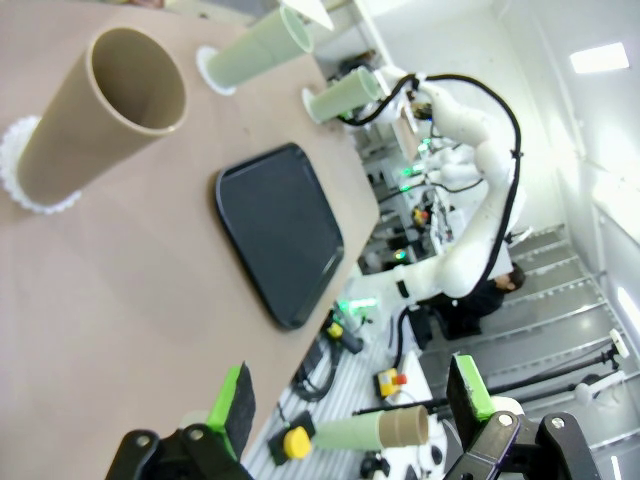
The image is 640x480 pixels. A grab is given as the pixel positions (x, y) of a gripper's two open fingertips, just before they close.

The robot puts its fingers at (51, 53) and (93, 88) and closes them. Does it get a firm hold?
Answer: Yes

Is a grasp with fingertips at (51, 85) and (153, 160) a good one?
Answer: Yes

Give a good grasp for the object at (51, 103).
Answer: [[53, 87], [156, 156]]

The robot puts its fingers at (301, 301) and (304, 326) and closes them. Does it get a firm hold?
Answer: No

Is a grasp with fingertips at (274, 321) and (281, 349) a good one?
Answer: No

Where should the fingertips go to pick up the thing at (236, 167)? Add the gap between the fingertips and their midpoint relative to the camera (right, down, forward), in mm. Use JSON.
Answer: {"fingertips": [[236, 156], [244, 175]], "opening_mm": 31, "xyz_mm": [-120, -123, 544]}

